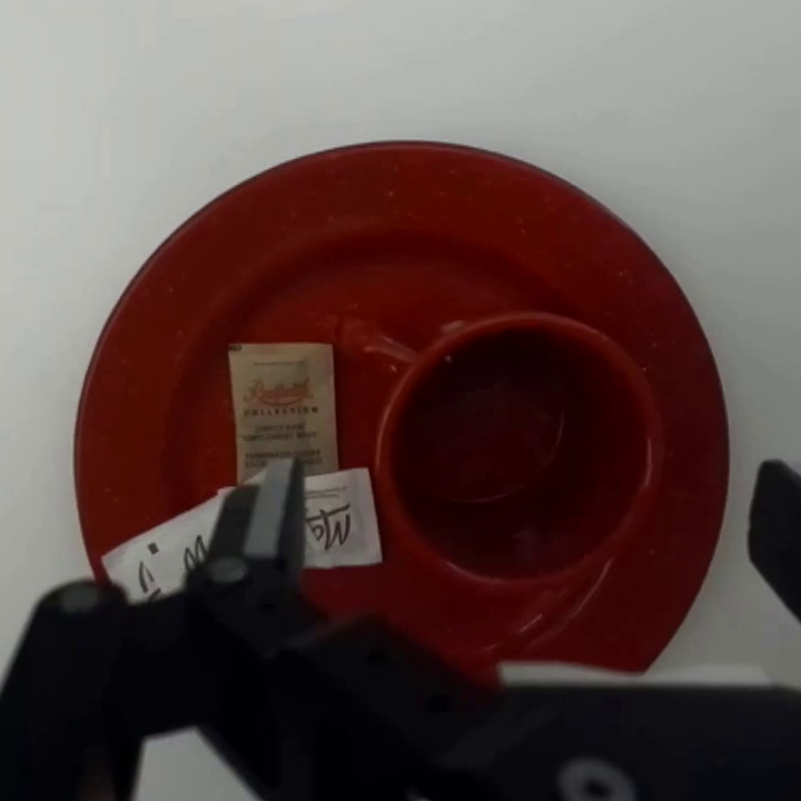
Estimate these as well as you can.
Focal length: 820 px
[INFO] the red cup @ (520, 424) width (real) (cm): 9.6
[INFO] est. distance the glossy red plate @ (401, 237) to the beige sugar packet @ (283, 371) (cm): 7.2
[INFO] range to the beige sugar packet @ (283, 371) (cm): 33.5
